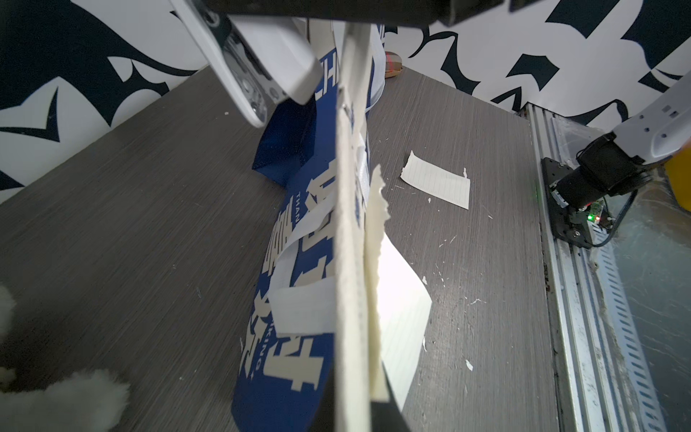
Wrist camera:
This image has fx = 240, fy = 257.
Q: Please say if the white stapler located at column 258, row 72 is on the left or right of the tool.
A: Left.
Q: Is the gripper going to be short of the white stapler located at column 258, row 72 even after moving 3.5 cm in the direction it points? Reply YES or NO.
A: YES.
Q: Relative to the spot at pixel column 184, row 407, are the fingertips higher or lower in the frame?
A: Higher.
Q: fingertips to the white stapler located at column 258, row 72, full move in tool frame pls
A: 4.2 cm to the left; 9.0 cm up; 5.9 cm forward.
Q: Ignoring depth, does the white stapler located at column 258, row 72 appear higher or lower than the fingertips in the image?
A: Higher.
